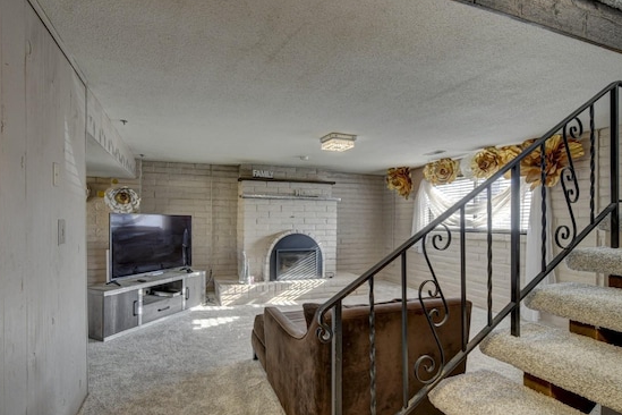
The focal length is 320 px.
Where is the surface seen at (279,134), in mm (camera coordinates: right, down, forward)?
(-375, -837, 3687)

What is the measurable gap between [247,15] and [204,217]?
460 centimetres

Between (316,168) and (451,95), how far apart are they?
12.0 ft

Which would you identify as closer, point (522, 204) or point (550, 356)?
point (550, 356)

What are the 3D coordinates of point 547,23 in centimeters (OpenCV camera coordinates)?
(116, -91, 168)

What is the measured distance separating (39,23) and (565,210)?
5.06 meters

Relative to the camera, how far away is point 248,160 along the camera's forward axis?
210 inches

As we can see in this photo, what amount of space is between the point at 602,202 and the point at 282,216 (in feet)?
13.8

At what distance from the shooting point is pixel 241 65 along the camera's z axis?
2023 millimetres

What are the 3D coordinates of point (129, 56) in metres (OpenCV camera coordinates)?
(-1.09, -0.91, 1.88)

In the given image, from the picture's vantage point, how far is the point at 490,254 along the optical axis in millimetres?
1553

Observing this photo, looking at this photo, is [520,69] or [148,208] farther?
[148,208]

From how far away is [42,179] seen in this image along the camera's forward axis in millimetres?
1515

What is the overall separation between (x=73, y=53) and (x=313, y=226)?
177 inches

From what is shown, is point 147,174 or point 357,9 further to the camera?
point 147,174

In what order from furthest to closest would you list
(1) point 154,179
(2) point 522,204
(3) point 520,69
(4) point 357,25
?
(1) point 154,179 → (2) point 522,204 → (3) point 520,69 → (4) point 357,25

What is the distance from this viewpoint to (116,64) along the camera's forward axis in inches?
77.6

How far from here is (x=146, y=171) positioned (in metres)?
5.32

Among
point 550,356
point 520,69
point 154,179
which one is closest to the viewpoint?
point 550,356

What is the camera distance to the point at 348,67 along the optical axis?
2086 millimetres

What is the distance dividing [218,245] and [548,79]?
16.6ft

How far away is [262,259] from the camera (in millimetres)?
5525

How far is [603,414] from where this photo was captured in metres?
1.83
